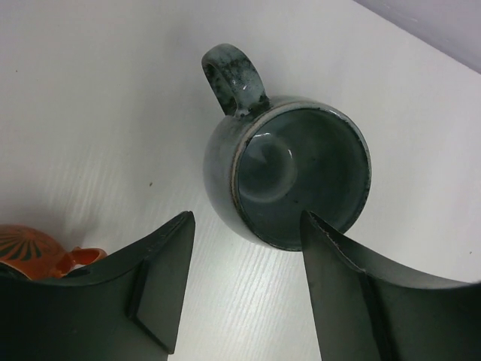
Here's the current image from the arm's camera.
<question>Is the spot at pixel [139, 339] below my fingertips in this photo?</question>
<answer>yes</answer>
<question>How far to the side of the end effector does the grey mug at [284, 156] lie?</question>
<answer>1.2 inches to the right</answer>
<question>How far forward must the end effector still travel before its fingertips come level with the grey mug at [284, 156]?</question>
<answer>3.2 inches</answer>
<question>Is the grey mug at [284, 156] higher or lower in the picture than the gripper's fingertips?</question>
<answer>higher</answer>
